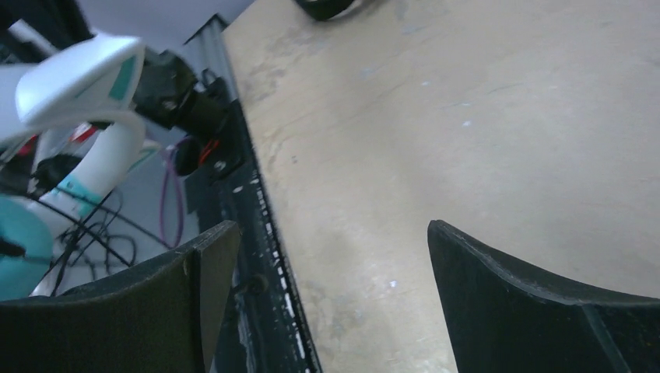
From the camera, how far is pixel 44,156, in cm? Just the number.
102.8
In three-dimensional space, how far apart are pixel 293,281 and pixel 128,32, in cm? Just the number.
60.8
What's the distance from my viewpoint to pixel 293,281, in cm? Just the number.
36.1
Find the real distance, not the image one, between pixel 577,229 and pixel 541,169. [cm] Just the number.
5.4
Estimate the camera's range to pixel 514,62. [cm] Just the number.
31.6
